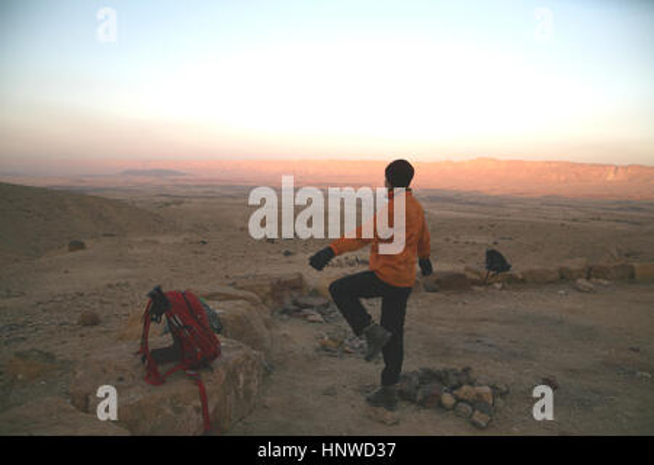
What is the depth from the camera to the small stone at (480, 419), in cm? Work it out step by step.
Edges: (470, 416), (489, 423)
Actual span across the line of sight: about 18.3 cm
Apparent span = sqrt((489 - 470)^2 + (423 - 416)^2) = 20 px
Focal length: about 420 px
Depth = focal length * actual span / apparent span = 420 * 18.3 / 20 = 384.3 cm
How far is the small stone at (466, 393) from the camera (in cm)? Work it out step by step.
Edges: (452, 393), (476, 393)
Actual span across the line of sight: about 22.7 cm
Apparent span = 476 - 452 = 24 px
Depth = focal length * actual span / apparent span = 420 * 22.7 / 24 = 397.2 cm
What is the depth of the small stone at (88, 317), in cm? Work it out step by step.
Edges: (78, 320), (101, 320)
Actual span across the line of sight: about 33.4 cm
Apparent span = 101 - 78 = 23 px
Depth = focal length * actual span / apparent span = 420 * 33.4 / 23 = 609.9 cm
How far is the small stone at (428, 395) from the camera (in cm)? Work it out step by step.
Edges: (417, 393), (443, 393)
Actual span across the line of sight: about 24.9 cm
Apparent span = 443 - 417 = 26 px
Depth = focal length * actual span / apparent span = 420 * 24.9 / 26 = 402.2 cm
